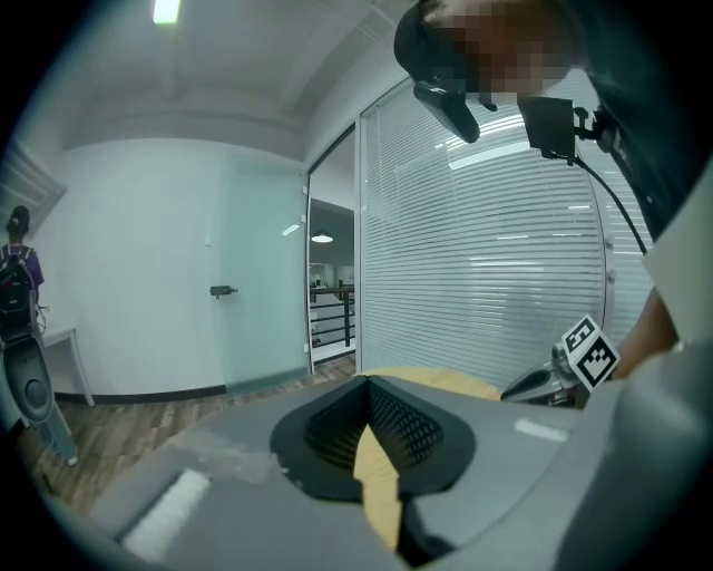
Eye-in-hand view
The depth of the surface at (238, 345) is 1.27 meters.
Measured from the camera, the surface at (431, 212) is 0.67 meters away.
Judging by eye, the surface at (285, 234) is 1.52 meters from the camera.
The surface at (323, 338) appears at a camera distance of 2.18 meters.
The surface at (339, 365) appears at a camera distance of 1.99 meters.
Between the surface at (287, 280) and the surface at (313, 220), the greater distance from the camera belongs to the surface at (313, 220).
The distance of the surface at (238, 345) from the surface at (287, 280) is about 0.76 meters.
The actual distance between the surface at (323, 338) and the surface at (313, 220) is close to 1.59 meters.
